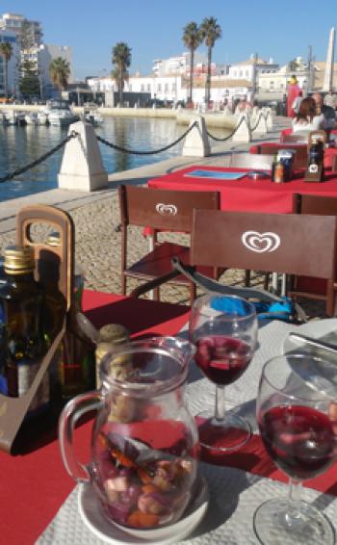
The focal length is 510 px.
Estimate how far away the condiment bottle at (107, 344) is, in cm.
104.6
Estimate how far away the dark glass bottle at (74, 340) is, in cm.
108.9
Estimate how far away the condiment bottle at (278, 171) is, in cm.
388.9
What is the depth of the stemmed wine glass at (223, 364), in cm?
102.6
